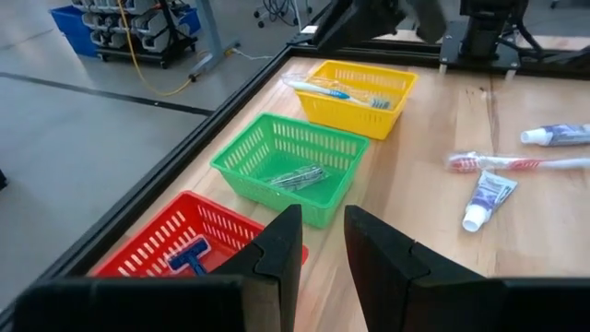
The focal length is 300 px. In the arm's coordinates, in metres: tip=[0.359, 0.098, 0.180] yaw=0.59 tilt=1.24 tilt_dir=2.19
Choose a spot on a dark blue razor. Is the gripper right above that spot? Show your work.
Dark blue razor: pixel (188, 257)
Going straight down, the gripper lands: below the image
Offset right in the image ≈ -0.134 m
Offset up in the image ≈ 0.102 m
Image right, in the arm's axes = (cos(yaw), sin(yaw)) = (cos(0.59), sin(0.59)) = (0.831, 0.556)
Image up, in the arm's axes = (-sin(yaw), cos(yaw)) = (-0.556, 0.831)
Move = offset right × image right + offset up × image up = -0.134 × (0.831, 0.556) + 0.102 × (-0.556, 0.831) = (-0.168, 0.010) m
Goal = tip + move = (0.359, 0.098) + (-0.168, 0.010) = (0.191, 0.108) m
Length of the move = √((-0.168)² + 0.010²) = 0.168 m
Lined up (within 0.02 m)? 0.168 ≥ 0.02, so no
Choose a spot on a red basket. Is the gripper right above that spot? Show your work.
Red basket: pixel (175, 244)
Going straight down, the gripper lands: below the image
Offset right in the image ≈ -0.150 m
Offset up in the image ≈ 0.115 m
Image right, in the arm's axes = (cos(yaw), sin(yaw)) = (cos(0.59), sin(0.59)) = (0.831, 0.556)
Image up, in the arm's axes = (-sin(yaw), cos(yaw)) = (-0.556, 0.831)
Move = offset right × image right + offset up × image up = -0.150 × (0.831, 0.556) + 0.115 × (-0.556, 0.831) = (-0.189, 0.012) m
Goal = tip + move = (0.359, 0.098) + (-0.189, 0.012) = (0.170, 0.110) m
Length of the move = √((-0.189)² + 0.012²) = 0.189 m
Lined up (within 0.02 m)? 0.189 ≥ 0.02, so no
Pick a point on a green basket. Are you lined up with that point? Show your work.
Green basket: pixel (286, 152)
Going straight down, the gripper lands: below the image
Offset right in the image ≈ -0.039 m
Offset up in the image ≈ 0.261 m
Image right, in the arm's axes = (cos(yaw), sin(yaw)) = (cos(0.59), sin(0.59)) = (0.831, 0.556)
Image up, in the arm's axes = (-sin(yaw), cos(yaw)) = (-0.556, 0.831)
Move = offset right × image right + offset up × image up = -0.039 × (0.831, 0.556) + 0.261 × (-0.556, 0.831) = (-0.178, 0.195) m
Goal = tip + move = (0.359, 0.098) + (-0.178, 0.195) = (0.181, 0.293) m
Length of the move = √((-0.178)² + 0.195²) = 0.264 m
Lined up (within 0.02 m)? 0.264 ≥ 0.02, so no
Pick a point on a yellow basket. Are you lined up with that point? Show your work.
Yellow basket: pixel (364, 92)
Going straight down, the gripper lands: below the image
Offset right in the image ≈ 0.086 m
Offset up in the image ≈ 0.373 m
Image right, in the arm's axes = (cos(yaw), sin(yaw)) = (cos(0.59), sin(0.59)) = (0.831, 0.556)
Image up, in the arm's axes = (-sin(yaw), cos(yaw)) = (-0.556, 0.831)
Move = offset right × image right + offset up × image up = 0.086 × (0.831, 0.556) + 0.373 × (-0.556, 0.831) = (-0.136, 0.358) m
Goal = tip + move = (0.359, 0.098) + (-0.136, 0.358) = (0.223, 0.456) m
Length of the move = √((-0.136)² + 0.358²) = 0.383 m
Lined up (within 0.02 m)? 0.383 ≥ 0.02, so no
